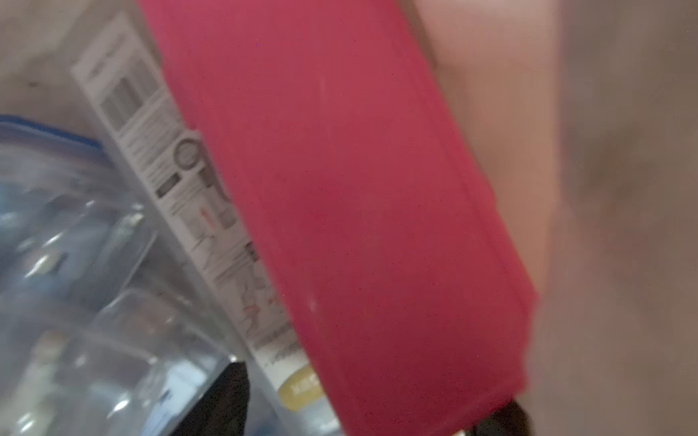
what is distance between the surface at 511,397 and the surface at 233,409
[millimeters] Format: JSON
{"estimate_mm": 65}
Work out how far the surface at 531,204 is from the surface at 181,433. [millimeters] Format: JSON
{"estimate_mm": 100}
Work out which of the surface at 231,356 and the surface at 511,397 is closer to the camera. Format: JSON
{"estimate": "surface at 511,397"}
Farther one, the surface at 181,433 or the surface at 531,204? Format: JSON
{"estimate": "surface at 531,204"}
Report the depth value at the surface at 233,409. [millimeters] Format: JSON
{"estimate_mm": 88}
